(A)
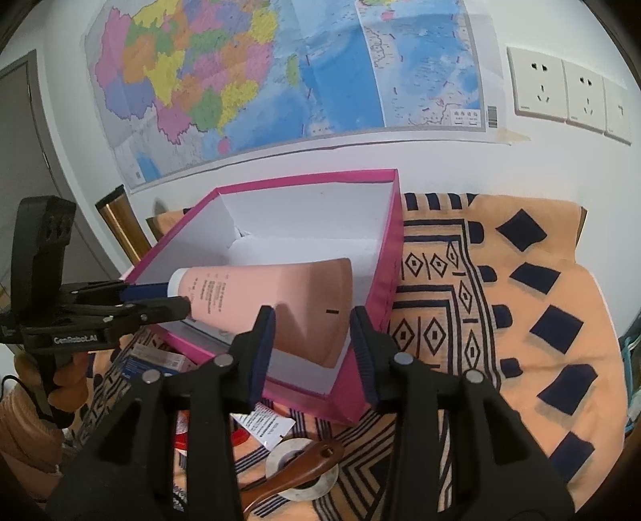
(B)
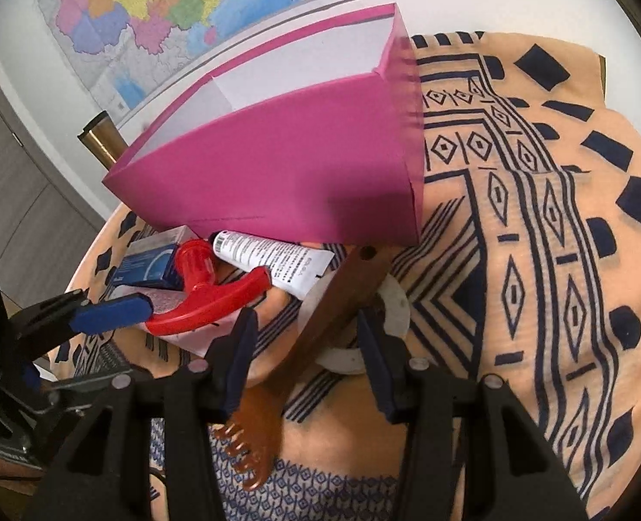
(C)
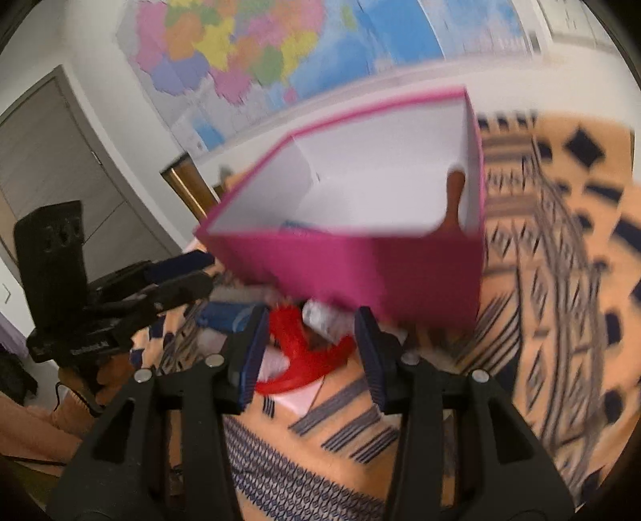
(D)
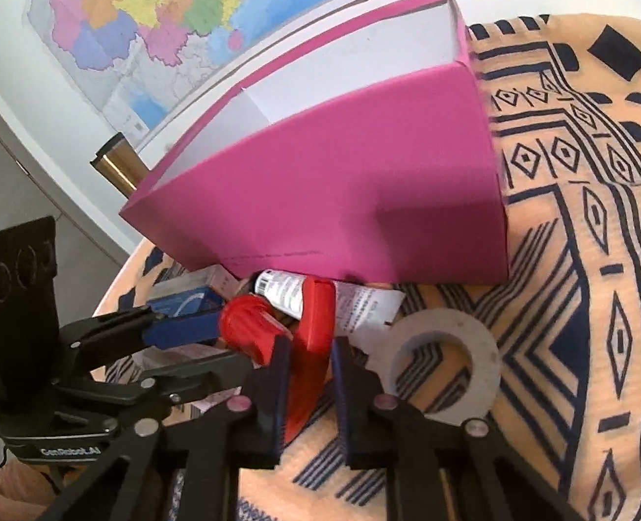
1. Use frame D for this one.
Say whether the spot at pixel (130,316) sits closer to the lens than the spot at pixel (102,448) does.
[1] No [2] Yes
[1]
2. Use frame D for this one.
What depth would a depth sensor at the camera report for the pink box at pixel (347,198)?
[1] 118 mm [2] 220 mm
[1]
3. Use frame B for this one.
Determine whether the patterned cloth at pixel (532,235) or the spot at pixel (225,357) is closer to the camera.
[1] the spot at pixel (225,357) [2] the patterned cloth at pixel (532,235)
[1]
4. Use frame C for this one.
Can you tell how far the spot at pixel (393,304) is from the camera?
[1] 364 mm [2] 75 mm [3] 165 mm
[3]
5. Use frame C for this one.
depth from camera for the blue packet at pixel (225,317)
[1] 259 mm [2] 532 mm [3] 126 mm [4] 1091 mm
[1]
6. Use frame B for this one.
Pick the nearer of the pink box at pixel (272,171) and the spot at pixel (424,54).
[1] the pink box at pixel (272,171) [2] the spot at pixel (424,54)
[1]
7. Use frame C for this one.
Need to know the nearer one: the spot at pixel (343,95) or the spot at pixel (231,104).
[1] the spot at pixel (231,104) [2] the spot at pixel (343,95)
[2]
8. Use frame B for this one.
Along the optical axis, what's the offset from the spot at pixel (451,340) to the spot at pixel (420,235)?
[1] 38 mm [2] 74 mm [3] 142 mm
[1]
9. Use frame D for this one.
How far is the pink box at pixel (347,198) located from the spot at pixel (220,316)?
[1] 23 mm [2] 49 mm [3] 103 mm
[3]
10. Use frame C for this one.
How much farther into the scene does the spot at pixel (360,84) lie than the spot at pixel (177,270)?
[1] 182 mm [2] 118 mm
[2]
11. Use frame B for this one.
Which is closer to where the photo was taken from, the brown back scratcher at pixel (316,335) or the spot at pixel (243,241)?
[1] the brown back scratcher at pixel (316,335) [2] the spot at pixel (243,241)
[1]
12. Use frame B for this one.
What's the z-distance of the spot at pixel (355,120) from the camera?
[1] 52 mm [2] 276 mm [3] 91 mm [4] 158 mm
[3]
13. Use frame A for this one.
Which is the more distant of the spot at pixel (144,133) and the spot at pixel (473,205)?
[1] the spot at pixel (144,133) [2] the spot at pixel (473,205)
[1]
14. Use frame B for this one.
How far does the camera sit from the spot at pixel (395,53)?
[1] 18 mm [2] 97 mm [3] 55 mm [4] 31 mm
[2]
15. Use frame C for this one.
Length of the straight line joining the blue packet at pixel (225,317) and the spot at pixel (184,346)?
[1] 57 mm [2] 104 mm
[2]
